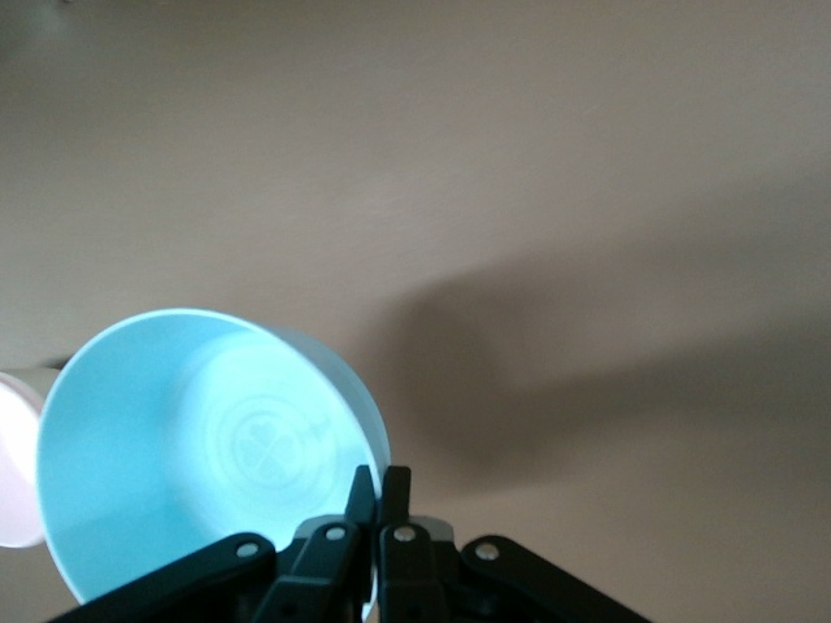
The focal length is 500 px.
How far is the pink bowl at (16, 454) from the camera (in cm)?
31.8
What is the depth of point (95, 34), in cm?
30.6
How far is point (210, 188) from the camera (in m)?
0.30
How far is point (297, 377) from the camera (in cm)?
18.8
